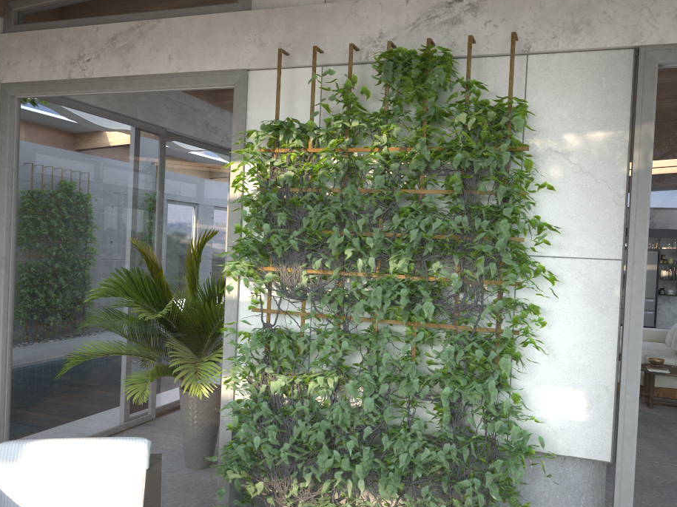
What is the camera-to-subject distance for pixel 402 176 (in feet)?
11.1

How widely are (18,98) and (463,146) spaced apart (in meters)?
2.98

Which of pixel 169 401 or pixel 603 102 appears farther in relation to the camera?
pixel 169 401

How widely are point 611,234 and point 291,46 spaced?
1.91m

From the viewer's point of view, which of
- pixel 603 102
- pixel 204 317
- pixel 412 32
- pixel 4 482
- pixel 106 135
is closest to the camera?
pixel 4 482

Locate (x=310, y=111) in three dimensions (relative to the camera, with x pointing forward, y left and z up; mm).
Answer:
(3420, 147, 737)

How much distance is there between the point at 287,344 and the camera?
3.37 m

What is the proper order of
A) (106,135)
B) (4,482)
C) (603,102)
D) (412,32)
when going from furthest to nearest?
(106,135)
(412,32)
(603,102)
(4,482)

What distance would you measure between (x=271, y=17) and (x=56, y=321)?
91.6 inches

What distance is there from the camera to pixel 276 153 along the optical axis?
11.4 feet

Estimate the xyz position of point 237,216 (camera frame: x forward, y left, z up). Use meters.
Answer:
(3.69, 0.57, 0.21)

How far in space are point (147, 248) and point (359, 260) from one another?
1460 mm

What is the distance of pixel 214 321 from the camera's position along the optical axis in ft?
12.4

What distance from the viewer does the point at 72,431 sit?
4.14 m

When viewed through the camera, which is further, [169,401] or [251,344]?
[169,401]

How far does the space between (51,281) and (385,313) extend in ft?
7.46

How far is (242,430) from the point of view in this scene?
11.3 feet

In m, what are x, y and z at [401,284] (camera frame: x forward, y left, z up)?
(3.18, -0.30, -0.15)

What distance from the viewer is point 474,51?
3.22m

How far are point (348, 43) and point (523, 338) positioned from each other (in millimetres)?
1754

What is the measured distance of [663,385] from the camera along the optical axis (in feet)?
9.78

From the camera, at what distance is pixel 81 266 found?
4125 mm

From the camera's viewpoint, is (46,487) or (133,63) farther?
(133,63)
